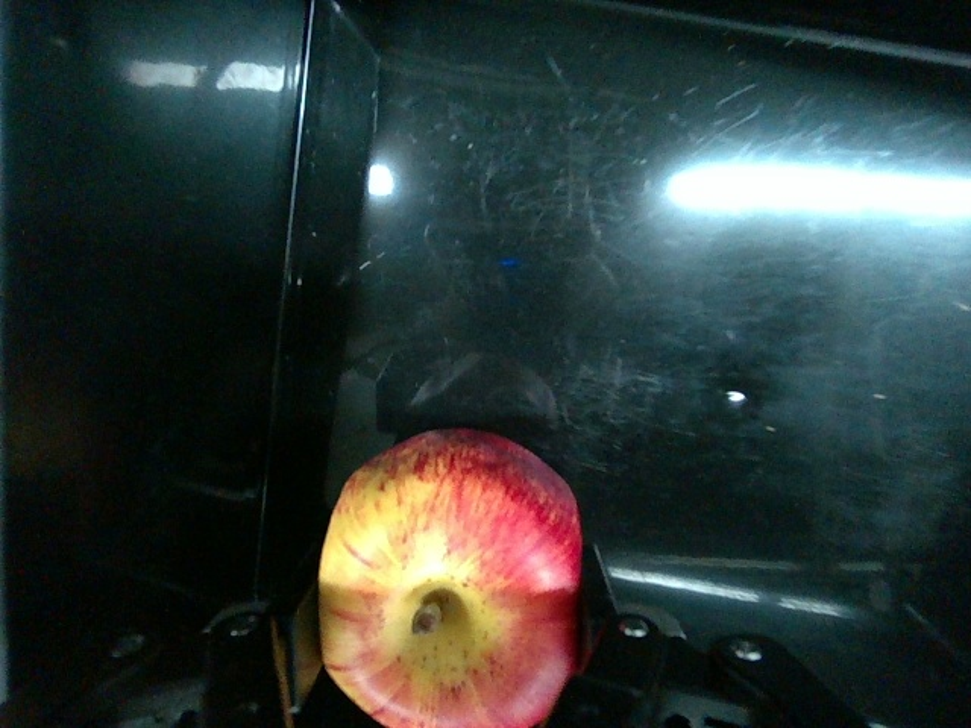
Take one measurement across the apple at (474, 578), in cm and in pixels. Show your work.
True size ~ 5.8 cm
Opposite edges: (319, 578), (578, 578)
Size in pixels = 578 - 319 = 259 px
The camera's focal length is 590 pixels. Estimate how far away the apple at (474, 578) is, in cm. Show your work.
Depth = focal length * true size / size in pixels = 590 * 5.8 / 259 = 13.2 cm
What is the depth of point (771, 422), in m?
0.187
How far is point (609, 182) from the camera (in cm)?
17.6
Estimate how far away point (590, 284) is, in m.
0.182
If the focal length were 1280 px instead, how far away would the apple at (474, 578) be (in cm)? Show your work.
Depth = focal length * true size / size in pixels = 1280 * 5.8 / 259 = 28.7 cm
